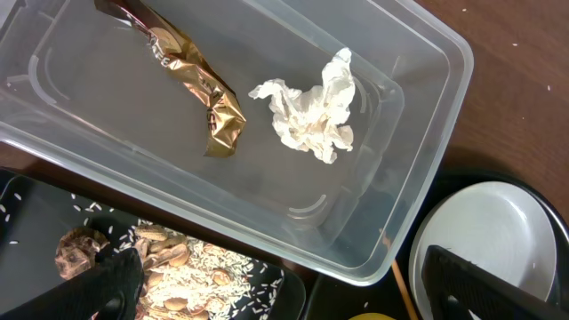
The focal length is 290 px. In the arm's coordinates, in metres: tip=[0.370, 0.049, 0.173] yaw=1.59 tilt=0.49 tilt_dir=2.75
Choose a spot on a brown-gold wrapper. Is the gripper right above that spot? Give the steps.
Brown-gold wrapper: at (174, 49)
Where the gripper would land: (243, 194)
Error right in the image ≈ -0.057 m
Error up in the image ≈ 0.119 m
Image right, in the arm's axes = (cos(yaw), sin(yaw)) = (cos(1.59), sin(1.59)) = (-0.019, 1.000)
Image up, in the arm's axes = (-sin(yaw), cos(yaw)) = (-1.000, -0.019)
Move = error right · image right + error up · image up = -0.057 · (-0.019, 1.000) + 0.119 · (-1.000, -0.019) = (-0.118, -0.059) m
New position = tip + move = (0.370, 0.049) + (-0.118, -0.059) = (0.252, -0.010) m
Length of the move = √((-0.118)² + (-0.059)²) = 0.132 m
Lined up (within 0.02 m)? 0.132 ≥ 0.02, so no
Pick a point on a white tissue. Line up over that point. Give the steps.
White tissue: at (311, 111)
Where the gripper would land: (243, 194)
Error right in the image ≈ 0.053 m
Error up in the image ≈ 0.074 m
Image right, in the arm's axes = (cos(yaw), sin(yaw)) = (cos(1.59), sin(1.59)) = (-0.019, 1.000)
Image up, in the arm's axes = (-sin(yaw), cos(yaw)) = (-1.000, -0.019)
Move = error right · image right + error up · image up = 0.053 · (-0.019, 1.000) + 0.074 · (-1.000, -0.019) = (-0.075, 0.052) m
New position = tip + move = (0.370, 0.049) + (-0.075, 0.052) = (0.295, 0.101) m
Length of the move = √((-0.075)² + 0.052²) = 0.091 m
Lined up to begin with (within 0.02 m)? 0.091 ≥ 0.02, so no
